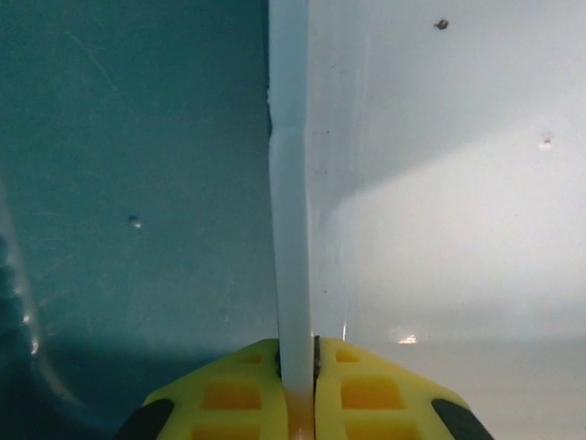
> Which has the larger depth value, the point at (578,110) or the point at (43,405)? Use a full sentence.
Out of the point at (578,110) and the point at (43,405), the one further from the camera is the point at (43,405).
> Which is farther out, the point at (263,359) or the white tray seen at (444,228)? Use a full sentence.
Comparing the point at (263,359) with the white tray seen at (444,228), the object at greater depth is the white tray seen at (444,228).
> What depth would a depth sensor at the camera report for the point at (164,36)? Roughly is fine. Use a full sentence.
Measured from the camera, the point at (164,36) is 13 centimeters away.
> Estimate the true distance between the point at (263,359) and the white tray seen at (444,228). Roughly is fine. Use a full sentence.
The straight-line distance between the point at (263,359) and the white tray seen at (444,228) is 9 centimeters.
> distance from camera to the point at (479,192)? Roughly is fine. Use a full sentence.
The point at (479,192) sits 13 centimeters from the camera.
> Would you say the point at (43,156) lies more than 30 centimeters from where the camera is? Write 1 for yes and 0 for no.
0
